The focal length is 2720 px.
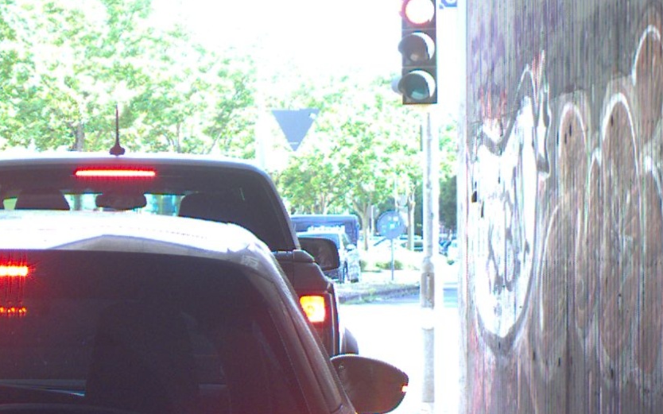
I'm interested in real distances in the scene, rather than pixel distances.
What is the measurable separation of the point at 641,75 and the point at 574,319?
6.33 ft

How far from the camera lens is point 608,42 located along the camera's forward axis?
37.8 ft

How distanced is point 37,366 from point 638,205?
6363 millimetres

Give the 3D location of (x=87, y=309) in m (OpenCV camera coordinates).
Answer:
(-0.42, 0.18, 4.70)

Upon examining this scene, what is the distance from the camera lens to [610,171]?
37.6 ft

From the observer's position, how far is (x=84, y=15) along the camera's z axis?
67.6 metres

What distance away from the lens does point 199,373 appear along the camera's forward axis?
15.4ft

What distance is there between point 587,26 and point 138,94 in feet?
217

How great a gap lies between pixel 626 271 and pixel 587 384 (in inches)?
42.3

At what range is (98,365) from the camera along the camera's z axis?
4.68 m

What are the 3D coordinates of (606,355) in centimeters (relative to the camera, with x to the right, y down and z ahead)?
(116, 62, 1157)

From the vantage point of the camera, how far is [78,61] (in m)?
67.2

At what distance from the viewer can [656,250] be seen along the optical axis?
10.4 metres

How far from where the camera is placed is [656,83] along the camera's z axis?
10.4m

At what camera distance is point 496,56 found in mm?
15443

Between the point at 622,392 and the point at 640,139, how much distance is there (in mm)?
1057

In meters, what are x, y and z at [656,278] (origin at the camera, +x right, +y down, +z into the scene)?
(1.23, 0.27, 10.39)

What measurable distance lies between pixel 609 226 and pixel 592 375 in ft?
2.58
